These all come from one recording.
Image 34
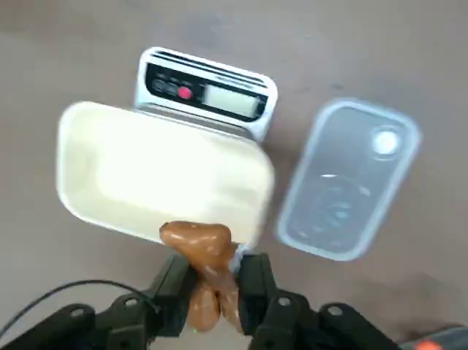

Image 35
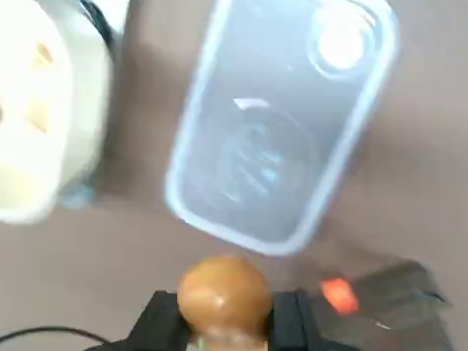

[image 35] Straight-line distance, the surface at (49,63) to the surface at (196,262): 0.177 meters.
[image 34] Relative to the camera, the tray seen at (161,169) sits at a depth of 0.316 meters.
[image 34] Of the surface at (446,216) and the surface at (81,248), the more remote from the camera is the surface at (81,248).
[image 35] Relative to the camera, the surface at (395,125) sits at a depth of 0.246 meters.
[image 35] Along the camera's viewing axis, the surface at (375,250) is 0.277 meters out.
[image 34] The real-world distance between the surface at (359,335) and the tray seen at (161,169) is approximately 0.268 meters.
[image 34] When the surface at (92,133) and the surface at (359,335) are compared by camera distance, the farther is the surface at (92,133).
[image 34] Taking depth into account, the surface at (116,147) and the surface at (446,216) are 0.393 meters apart.
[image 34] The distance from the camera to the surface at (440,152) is 0.309 meters.
